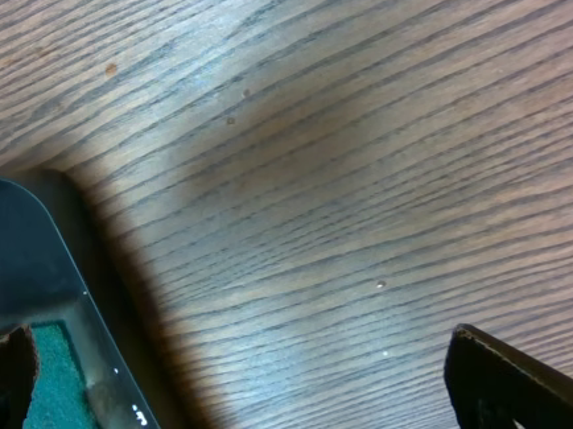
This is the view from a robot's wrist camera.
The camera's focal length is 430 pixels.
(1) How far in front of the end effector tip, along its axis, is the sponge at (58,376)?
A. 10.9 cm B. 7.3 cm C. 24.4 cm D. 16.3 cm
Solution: B
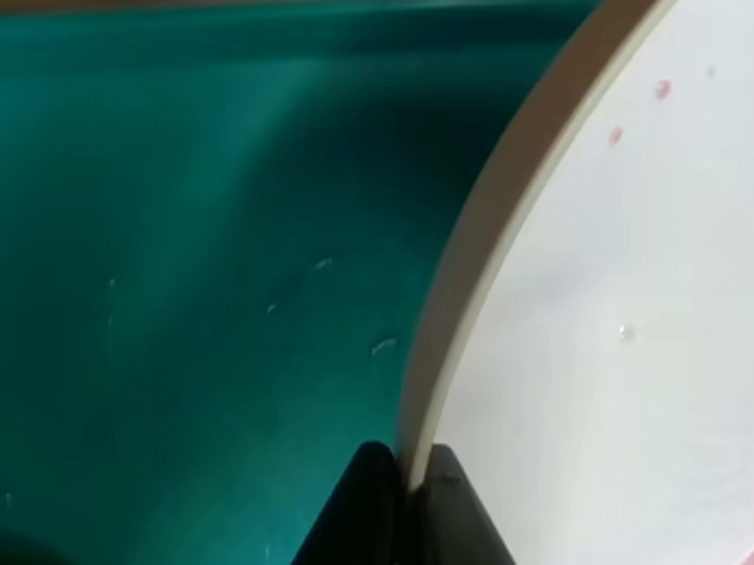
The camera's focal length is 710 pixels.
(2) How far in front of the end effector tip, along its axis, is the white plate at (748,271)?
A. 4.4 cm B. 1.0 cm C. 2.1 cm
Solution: A
